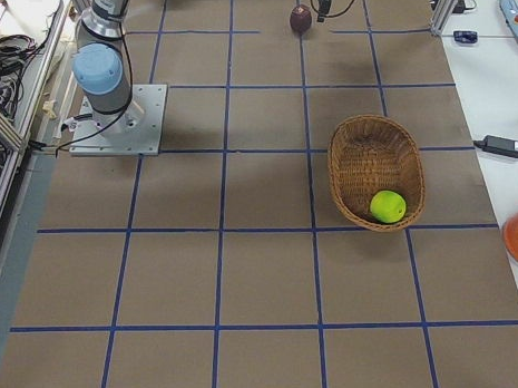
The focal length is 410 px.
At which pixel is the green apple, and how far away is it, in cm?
(388, 206), 98.9 cm
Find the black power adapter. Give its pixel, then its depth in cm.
(495, 145), 125.3 cm
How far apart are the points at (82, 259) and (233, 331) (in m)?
0.420
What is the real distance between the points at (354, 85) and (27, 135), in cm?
162.9
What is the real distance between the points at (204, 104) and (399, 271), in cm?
73.3
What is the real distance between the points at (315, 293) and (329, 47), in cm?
82.4
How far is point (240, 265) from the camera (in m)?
1.018
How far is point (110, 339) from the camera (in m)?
0.933
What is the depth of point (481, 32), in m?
1.516
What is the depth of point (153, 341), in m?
0.932
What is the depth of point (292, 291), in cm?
98.4
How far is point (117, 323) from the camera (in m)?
0.952
